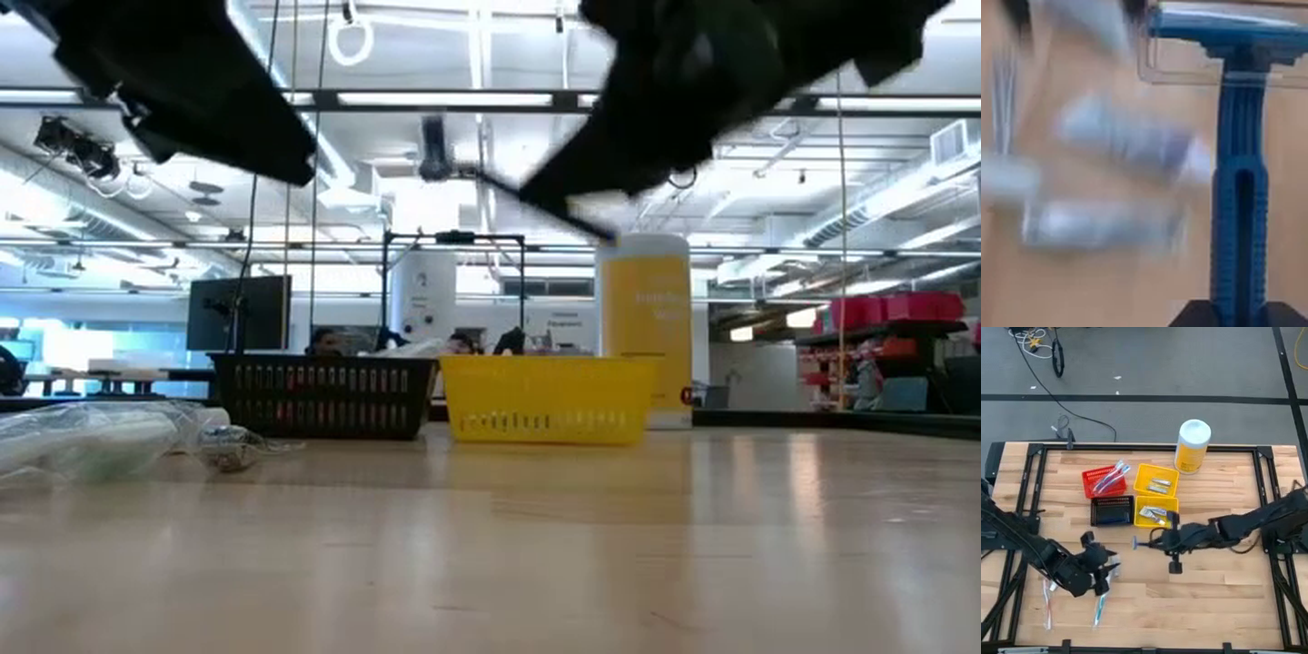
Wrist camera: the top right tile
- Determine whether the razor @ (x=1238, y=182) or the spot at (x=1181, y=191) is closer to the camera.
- The razor @ (x=1238, y=182) is nearer.
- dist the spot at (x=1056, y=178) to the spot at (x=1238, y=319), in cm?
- Looks like 22 centimeters.
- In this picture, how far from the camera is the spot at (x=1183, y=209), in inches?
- It's 12 inches away.
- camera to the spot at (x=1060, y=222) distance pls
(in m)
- I'd estimate 0.28 meters.
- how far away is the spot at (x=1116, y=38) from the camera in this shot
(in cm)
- About 39 centimeters from the camera.
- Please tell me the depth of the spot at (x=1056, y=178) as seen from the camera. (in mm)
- I'd say 311 millimeters.
